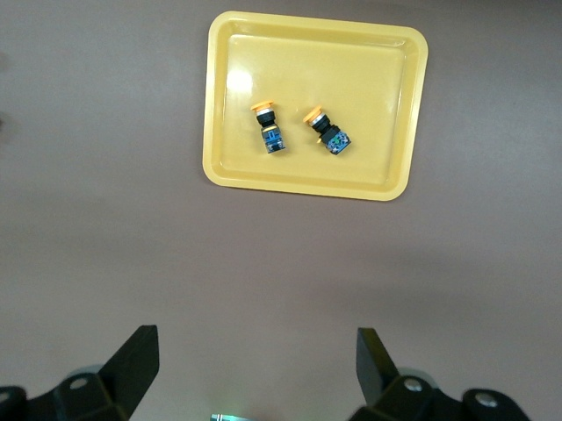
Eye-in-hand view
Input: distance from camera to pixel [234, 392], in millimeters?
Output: Estimated at 664 millimeters.
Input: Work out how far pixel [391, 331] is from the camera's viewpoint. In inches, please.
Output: Looks like 25 inches.
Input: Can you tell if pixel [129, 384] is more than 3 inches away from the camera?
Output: yes
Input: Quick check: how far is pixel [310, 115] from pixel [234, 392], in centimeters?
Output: Best guess: 54 centimeters.
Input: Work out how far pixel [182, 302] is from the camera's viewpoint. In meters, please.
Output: I'd say 0.63 meters.
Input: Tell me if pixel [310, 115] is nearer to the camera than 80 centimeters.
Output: yes
